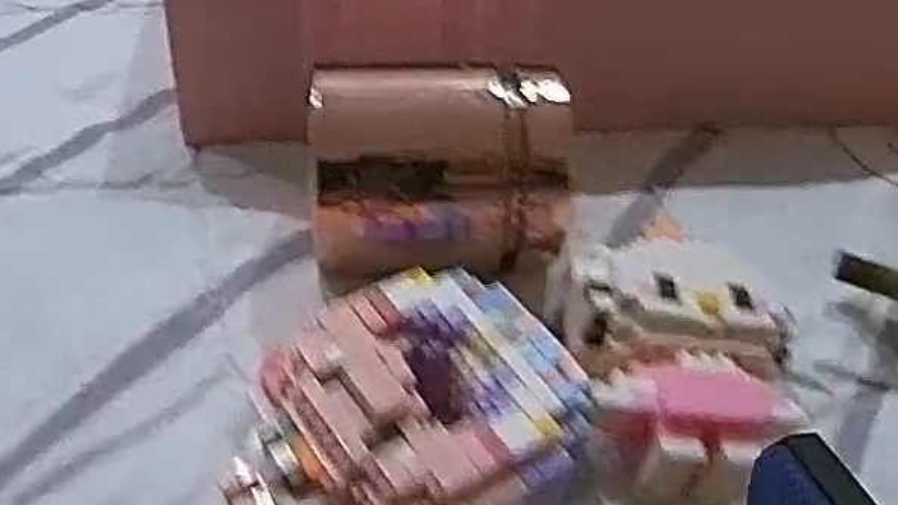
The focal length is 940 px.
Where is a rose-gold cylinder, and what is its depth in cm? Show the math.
Pixel: (438, 168)
Edges: (315, 172), (567, 169)
Apparent size = sqrt((567 - 315)^2 + (172 - 169)^2) = 252 px
Real size: about 4.9 cm
Distance from the camera = focal length * real size / apparent size = 940 * 4.9 / 252 = 18.3 cm
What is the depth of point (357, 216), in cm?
18.1
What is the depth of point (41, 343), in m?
0.18
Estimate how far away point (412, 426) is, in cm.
14.3
